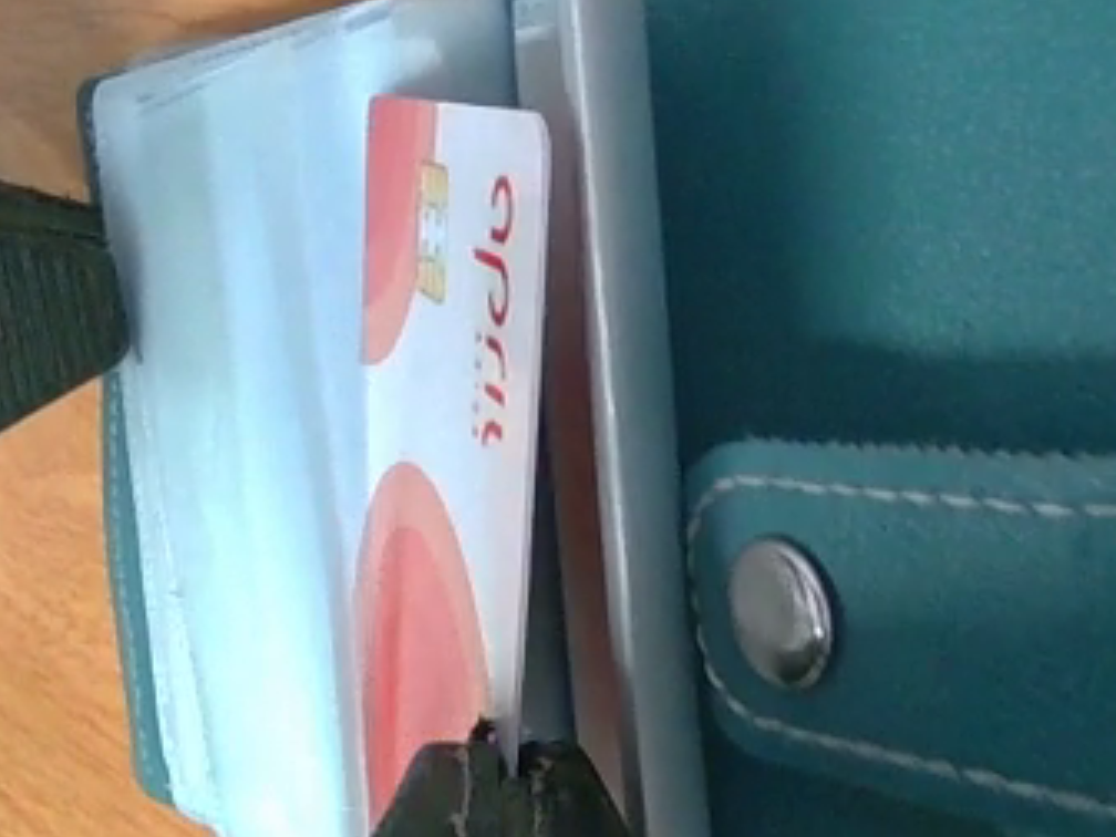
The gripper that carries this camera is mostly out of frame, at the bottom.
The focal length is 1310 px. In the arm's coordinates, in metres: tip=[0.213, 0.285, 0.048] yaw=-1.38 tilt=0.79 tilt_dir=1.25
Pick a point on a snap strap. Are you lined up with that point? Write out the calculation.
Snap strap: pixel (1067, 592)
Where the gripper would land if lowered vertically: (610, 757)
Offset right in the image: about 0.038 m
Offset up in the image: about 0.023 m
Image right, in the arm's axes = (cos(yaw), sin(yaw)) = (cos(-1.38), sin(-1.38)) = (0.190, -0.982)
Image up, in the arm's axes = (-sin(yaw), cos(yaw)) = (0.982, 0.190)
Move = offset right * image right + offset up * image up = 0.038 * (0.190, -0.982) + 0.023 * (0.982, 0.190) = (0.030, -0.033) m
Target = tip + move = (0.213, 0.285) + (0.030, -0.033) = (0.243, 0.252) m
Length of the move = sqrt(0.030^2 + (-0.033)^2) = 0.045 m
Lined up (within 0.02 m)? 0.045 >= 0.02, so no
